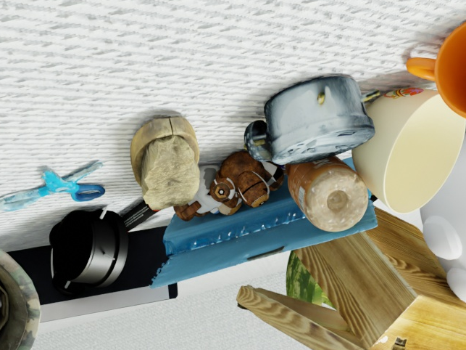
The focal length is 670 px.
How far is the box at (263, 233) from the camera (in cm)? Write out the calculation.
Opposite edges: (152, 278), (375, 218)
True size parallel to the image plane ≈ 24.2 cm
Size in pixels = √((375 − 152)² + (278 − 218)²) = 231 px
Distance = focal length × true size ÷ size in pixels = 670 × 24.2 ÷ 231 = 70.2 cm
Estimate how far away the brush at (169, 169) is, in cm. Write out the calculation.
Opposite edges: (165, 116), (165, 208)
True size parallel to the image plane ≈ 8.2 cm
Size in pixels = 208 − 116 = 92 px
Distance = focal length × true size ÷ size in pixels = 670 × 8.2 ÷ 92 = 59.7 cm
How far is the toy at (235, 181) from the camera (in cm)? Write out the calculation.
Opposite edges: (173, 207), (283, 173)
True size parallel to the image plane ≈ 12.0 cm
Size in pixels = √((283 − 173)² + (207 − 173)²) = 115 px
Distance = focal length × true size ÷ size in pixels = 670 × 12.0 ÷ 115 = 69.9 cm
